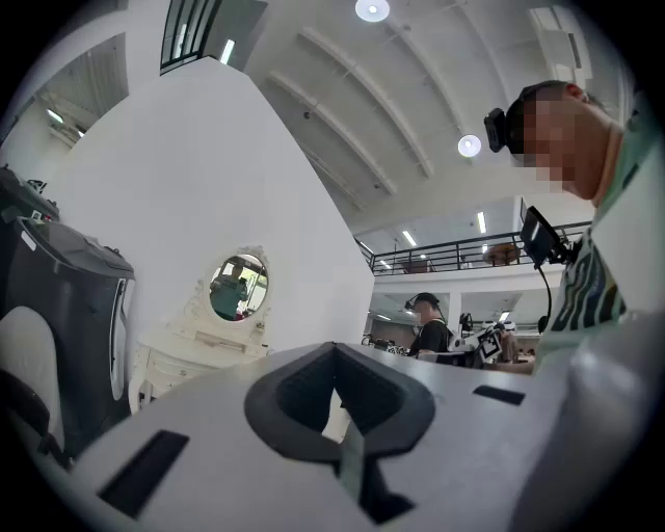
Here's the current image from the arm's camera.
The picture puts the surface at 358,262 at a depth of 2.11m.
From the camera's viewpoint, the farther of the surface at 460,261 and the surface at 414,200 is the surface at 414,200.
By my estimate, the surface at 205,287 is 0.98m from the camera.
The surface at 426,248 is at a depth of 3.72m.
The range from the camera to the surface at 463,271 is 2.60m.
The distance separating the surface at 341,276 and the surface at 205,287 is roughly 1.37m.
